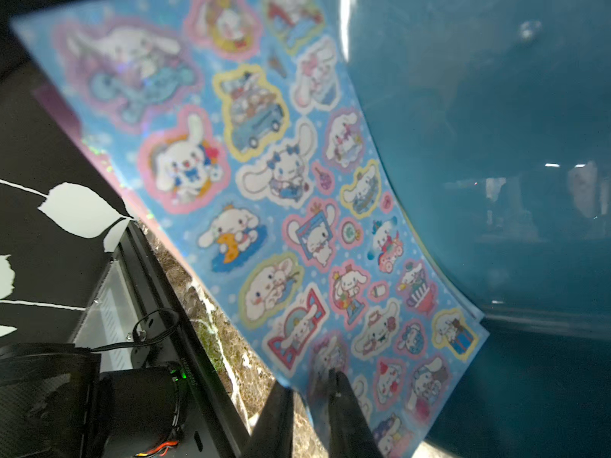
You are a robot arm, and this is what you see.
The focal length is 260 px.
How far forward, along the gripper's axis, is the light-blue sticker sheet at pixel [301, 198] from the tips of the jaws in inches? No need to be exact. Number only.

1

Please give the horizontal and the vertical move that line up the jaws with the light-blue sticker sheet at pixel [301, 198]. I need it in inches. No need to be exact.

left by 0; up by 2

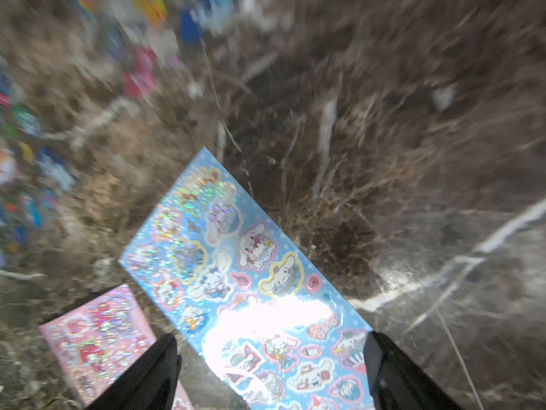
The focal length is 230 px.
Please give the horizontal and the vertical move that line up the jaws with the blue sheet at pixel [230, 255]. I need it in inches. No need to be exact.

left by 1; up by 0

